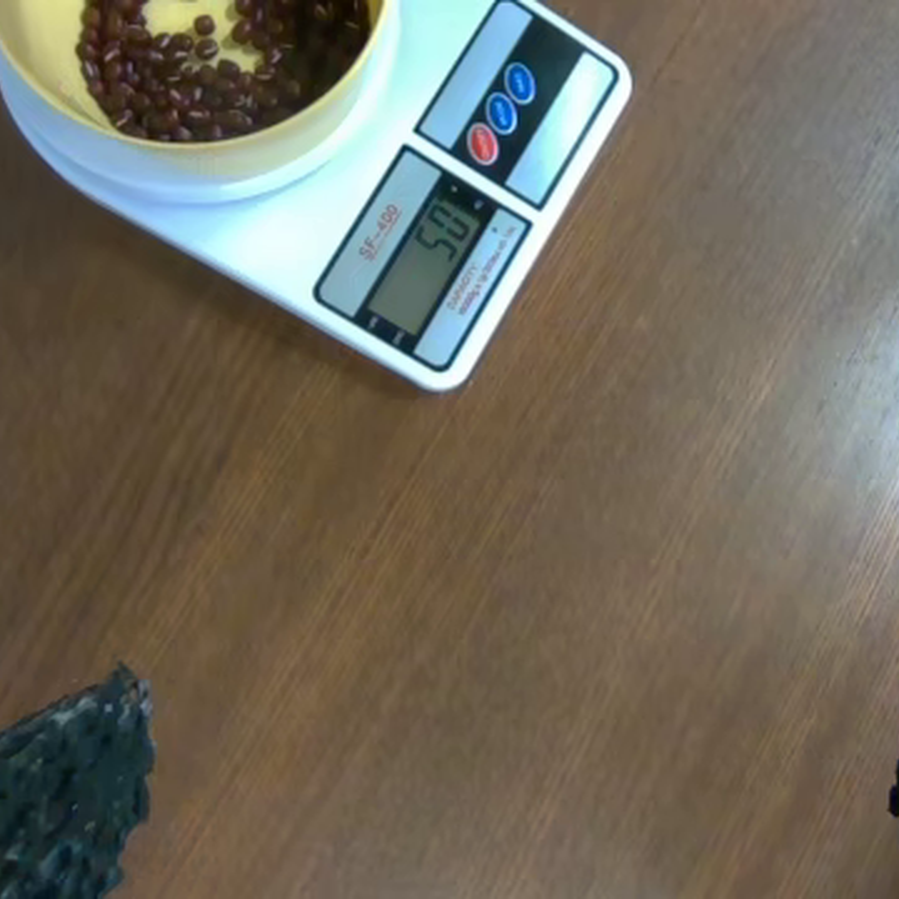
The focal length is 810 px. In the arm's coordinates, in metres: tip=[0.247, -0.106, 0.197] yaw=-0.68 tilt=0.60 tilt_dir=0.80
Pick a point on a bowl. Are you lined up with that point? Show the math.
Bowl: at (73, 126)
Where the gripper would land, going straight down: (501, 622)
Error right in the picture: about -0.130 m
Error up in the picture: about 0.148 m
Picture right, in the arm's axes = (cos(yaw), sin(yaw)) = (cos(-0.68), sin(-0.68)) = (0.778, -0.629)
Picture up, in the arm's axes = (-sin(yaw), cos(yaw)) = (0.629, 0.778)
Move = error right * picture right + error up * picture up = -0.130 * (0.778, -0.629) + 0.148 * (0.629, 0.778) = (-0.008, 0.197) m
New position = tip + move = (0.247, -0.106) + (-0.008, 0.197) = (0.239, 0.091) m
Length of the move = sqrt((-0.008)^2 + 0.197^2) = 0.197 m
Lined up (within 0.02 m)? 0.197 >= 0.02, so no
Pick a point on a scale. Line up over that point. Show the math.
Scale: at (390, 248)
Where the gripper would land, going straight down: (501, 622)
Error right in the picture: about -0.043 m
Error up in the picture: about 0.135 m
Picture right, in the arm's axes = (cos(yaw), sin(yaw)) = (cos(-0.68), sin(-0.68)) = (0.778, -0.629)
Picture up, in the arm's axes = (-sin(yaw), cos(yaw)) = (0.629, 0.778)
Move = error right * picture right + error up * picture up = -0.043 * (0.778, -0.629) + 0.135 * (0.629, 0.778) = (0.051, 0.132) m
New position = tip + move = (0.247, -0.106) + (0.051, 0.132) = (0.298, 0.026) m
Length of the move = sqrt(0.051^2 + 0.132^2) = 0.142 m
Lined up before the move (within 0.02 m)? 0.142 >= 0.02, so no
